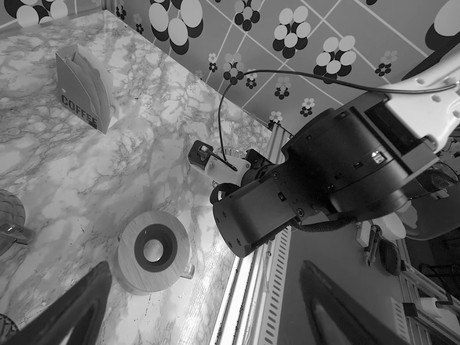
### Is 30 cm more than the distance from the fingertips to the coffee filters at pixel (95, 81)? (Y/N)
N.

